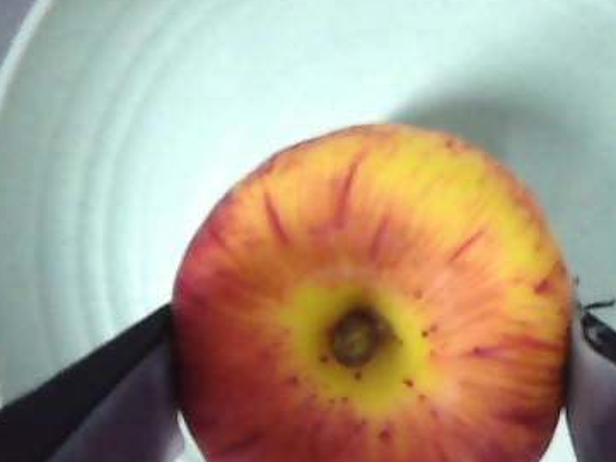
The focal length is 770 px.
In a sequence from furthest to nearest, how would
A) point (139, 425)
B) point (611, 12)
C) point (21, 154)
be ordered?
point (21, 154)
point (611, 12)
point (139, 425)

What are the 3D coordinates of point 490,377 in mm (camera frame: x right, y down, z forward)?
(27, 22, 114)

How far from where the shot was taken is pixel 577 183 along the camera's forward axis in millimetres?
176

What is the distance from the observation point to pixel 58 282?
0.641 ft

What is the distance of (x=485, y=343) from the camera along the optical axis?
0.114 m

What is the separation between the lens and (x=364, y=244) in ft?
0.383

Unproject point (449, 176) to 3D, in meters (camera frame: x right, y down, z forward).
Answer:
(0.022, -0.008, 0.118)

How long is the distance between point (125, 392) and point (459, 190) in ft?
0.181

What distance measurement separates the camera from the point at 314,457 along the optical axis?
0.118 meters

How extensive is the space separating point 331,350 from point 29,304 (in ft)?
0.327

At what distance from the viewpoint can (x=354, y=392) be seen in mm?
119

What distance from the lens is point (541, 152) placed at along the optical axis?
0.178 metres

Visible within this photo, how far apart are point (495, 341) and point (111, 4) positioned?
12.1 centimetres

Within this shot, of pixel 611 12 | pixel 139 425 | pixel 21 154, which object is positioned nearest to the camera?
pixel 139 425

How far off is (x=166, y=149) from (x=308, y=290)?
0.090 m

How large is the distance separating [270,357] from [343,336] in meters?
0.012

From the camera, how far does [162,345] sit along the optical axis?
11.7 cm

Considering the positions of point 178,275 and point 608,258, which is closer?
point 178,275

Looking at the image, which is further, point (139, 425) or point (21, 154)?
point (21, 154)

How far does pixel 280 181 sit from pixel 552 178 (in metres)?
0.084

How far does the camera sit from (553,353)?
0.379 ft

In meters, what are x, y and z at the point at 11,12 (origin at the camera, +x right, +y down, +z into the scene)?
(-0.077, -0.057, 0.206)
